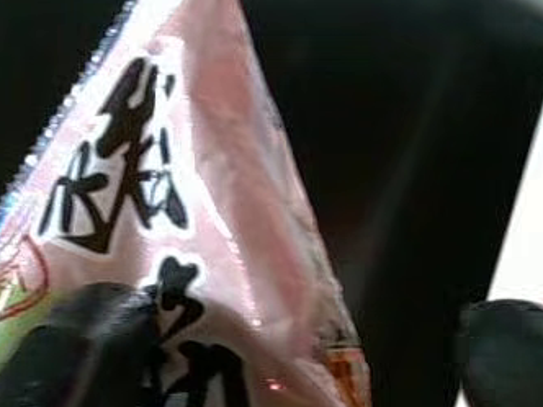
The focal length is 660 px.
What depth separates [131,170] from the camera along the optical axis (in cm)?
10.9

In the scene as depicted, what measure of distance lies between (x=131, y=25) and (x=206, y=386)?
0.201ft

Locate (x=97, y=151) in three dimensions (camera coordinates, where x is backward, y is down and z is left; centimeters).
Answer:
(-11.1, -0.9, 2.9)

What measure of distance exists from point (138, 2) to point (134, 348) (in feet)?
0.200

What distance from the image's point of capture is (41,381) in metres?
0.068

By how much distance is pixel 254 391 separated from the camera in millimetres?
97

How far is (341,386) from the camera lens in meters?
0.102

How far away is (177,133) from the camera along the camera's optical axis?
10.7 centimetres

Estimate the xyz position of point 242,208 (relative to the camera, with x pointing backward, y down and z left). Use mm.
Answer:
(-105, 1, 5)

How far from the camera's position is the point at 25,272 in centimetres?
10.5

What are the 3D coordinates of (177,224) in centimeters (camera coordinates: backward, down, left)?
(-10.5, 0.3, 1.5)

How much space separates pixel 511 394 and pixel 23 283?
73 millimetres

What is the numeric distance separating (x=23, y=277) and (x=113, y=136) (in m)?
0.027

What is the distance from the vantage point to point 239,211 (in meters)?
0.105

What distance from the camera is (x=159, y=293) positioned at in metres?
0.103

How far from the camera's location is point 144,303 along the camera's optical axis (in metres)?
0.093

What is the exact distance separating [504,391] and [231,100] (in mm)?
61
